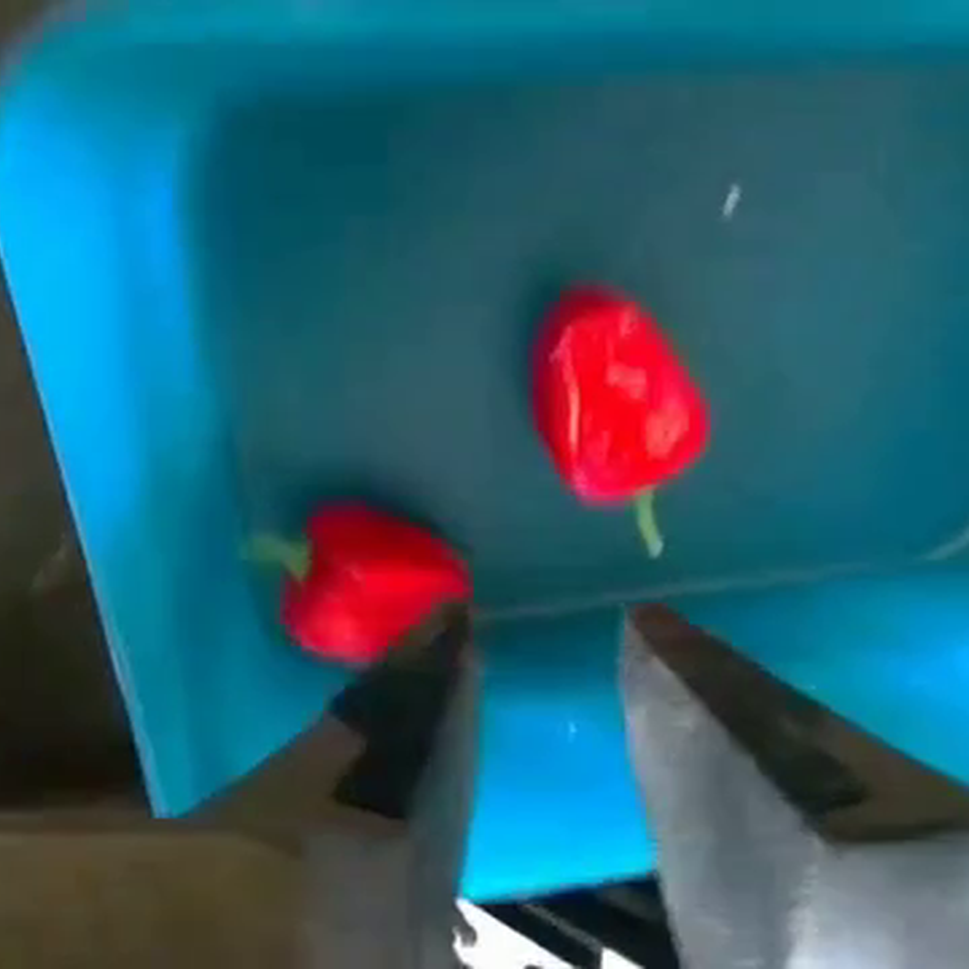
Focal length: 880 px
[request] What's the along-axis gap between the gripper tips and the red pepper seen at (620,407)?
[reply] Approx. 7cm
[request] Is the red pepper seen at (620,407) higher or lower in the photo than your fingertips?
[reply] Higher
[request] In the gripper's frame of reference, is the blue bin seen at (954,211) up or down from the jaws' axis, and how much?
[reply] Up 5cm
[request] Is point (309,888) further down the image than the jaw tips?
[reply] Yes
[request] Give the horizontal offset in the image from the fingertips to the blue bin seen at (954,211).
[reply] Right 8cm
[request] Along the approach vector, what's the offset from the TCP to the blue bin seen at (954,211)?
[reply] Approx. 9cm
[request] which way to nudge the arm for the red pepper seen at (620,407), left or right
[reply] Right
